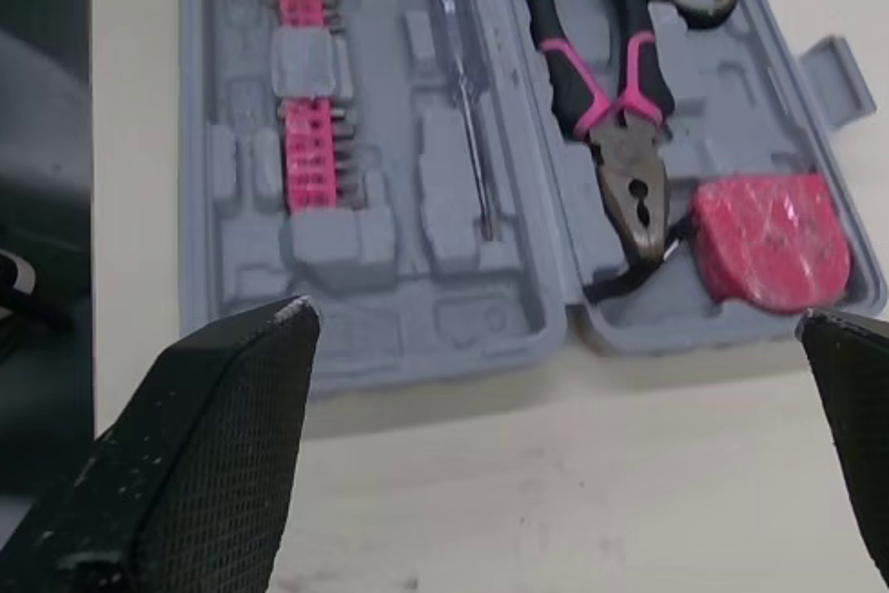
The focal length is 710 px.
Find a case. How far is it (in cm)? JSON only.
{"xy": [423, 301], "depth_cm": 24.2}
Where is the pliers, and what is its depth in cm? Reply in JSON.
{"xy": [621, 129], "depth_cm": 27.6}
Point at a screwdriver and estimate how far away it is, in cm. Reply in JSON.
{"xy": [456, 42], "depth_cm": 28.3}
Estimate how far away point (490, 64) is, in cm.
27.2
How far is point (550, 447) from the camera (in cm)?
23.7
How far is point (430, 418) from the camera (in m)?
0.234
